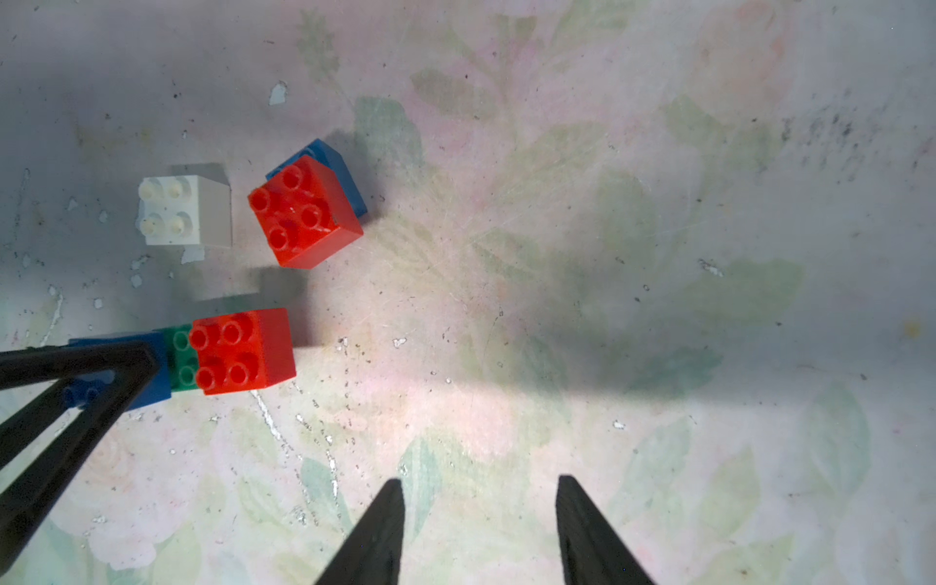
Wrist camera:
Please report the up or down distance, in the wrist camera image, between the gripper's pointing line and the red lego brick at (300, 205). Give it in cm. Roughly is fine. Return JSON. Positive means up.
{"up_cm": 6}
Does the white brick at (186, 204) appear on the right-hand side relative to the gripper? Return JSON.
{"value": false}
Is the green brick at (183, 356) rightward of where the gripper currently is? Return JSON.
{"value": false}
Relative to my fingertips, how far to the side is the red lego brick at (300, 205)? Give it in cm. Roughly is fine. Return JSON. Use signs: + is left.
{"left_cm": 7}
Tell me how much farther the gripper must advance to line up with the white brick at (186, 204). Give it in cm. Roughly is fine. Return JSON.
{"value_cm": 10}
